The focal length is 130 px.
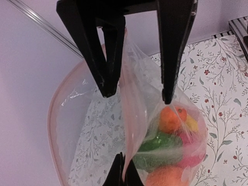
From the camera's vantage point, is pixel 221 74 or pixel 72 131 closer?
pixel 221 74

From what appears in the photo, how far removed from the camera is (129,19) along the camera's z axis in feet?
1.583

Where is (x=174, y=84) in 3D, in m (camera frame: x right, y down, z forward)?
(0.030, -0.005, 0.075)

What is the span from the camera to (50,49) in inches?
22.63

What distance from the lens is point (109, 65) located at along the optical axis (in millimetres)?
108

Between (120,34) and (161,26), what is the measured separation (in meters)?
0.062

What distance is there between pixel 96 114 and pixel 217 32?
2.141ft

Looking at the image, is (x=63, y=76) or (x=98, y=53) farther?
(x=63, y=76)

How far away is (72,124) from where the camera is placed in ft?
1.955

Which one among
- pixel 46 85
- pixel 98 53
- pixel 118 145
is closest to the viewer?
pixel 98 53

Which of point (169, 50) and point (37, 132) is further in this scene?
point (37, 132)

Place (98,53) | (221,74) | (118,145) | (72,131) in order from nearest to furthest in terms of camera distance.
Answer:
(98,53)
(221,74)
(118,145)
(72,131)

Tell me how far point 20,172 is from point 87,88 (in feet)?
1.767

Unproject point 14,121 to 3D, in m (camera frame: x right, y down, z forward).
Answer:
(-0.437, 0.117, 0.399)

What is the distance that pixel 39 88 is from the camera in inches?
20.09

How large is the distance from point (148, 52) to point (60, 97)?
47.6 cm

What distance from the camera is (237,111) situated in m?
0.250

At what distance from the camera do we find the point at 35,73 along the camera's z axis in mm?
503

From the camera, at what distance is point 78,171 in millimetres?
492

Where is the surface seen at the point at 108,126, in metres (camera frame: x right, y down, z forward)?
(-0.060, 0.132, 0.518)

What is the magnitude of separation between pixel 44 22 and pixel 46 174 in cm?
73.2

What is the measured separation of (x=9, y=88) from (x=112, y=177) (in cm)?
57.2

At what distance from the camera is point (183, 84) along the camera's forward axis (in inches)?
15.61
